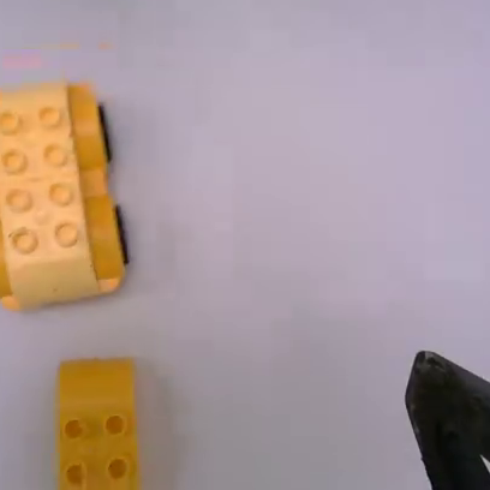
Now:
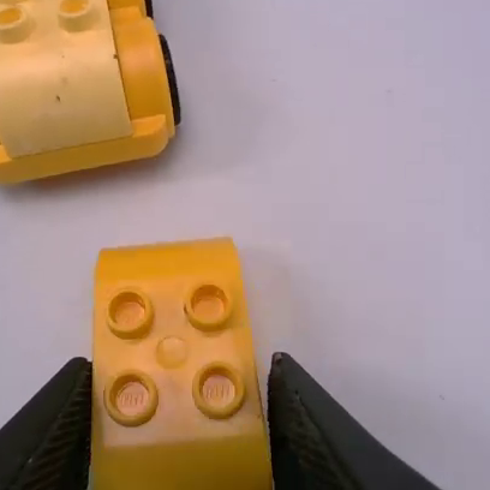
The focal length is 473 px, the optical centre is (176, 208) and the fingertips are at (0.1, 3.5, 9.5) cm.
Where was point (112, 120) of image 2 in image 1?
[85, 288]
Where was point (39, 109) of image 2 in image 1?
[42, 294]
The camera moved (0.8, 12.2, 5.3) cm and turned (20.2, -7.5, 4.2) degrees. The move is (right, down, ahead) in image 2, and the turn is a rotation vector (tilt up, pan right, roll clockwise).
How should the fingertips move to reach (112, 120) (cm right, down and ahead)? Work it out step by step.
Match in image 1: (85, 288)
Lens distortion: small
With the camera's turn undone = (85, 288) rotated by (-20.2, 7.5, -4.2) degrees = (154, 481)
Disparity in y = 481 - 120 = 361 px
Pixels from centre = 481 - 208 = 273 px
Depth = (focal length * move down - pixels from centre * move ahead) / disparity = (473 * 12.2 - 273 * 5.3) / 361 = (5770.6 - 1446.9) / 361 = 4323.7 / 361 = 12.0 cm
Right of the camera = (x - centre x) * depth / focal length = (112 - 176) * 12.0 / 473 = -1.6 cm
Down from the camera = (y - centre y) * depth / focal length = (120 - 208) * 12.0 / 473 = -2.2 cm
From the fingertips = (right, down, depth) - fingertips = (-1.6, -2.2, 12.0) - (0.1, 3.5, 9.5) = (-1.7, -5.7, 2.5) cm
Would closing now pinch that exact spot? no
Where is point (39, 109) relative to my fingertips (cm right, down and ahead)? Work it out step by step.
Match in image 1: (42, 294)
Lens distortion: small
With the camera's turn undone = (42, 294) rotated by (-20.2, 7.5, -4.2) degrees = (107, 490)
Disparity in y = 490 - 109 = 381 px
Pixels from centre = 490 - 208 = 282 px
Depth = (focal length * move down - pixels from centre * move ahead) / disparity = (473 * 12.2 - 282 * 5.3) / 381 = (5770.6 - 1494.6) / 381 = 4276 / 381 = 11.2 cm
Right of the camera = (x - centre x) * depth / focal length = (39 - 176) * 11.2 / 473 = -3.2 cm
Down from the camera = (y - centre y) * depth / focal length = (109 - 208) * 11.2 / 473 = -2.3 cm
From the fingertips = (right, down, depth) - fingertips = (-3.2, -2.3, 11.2) - (0.1, 3.5, 9.5) = (-3.3, -5.8, 1.7) cm
Would closing now pinch that exact spot? no
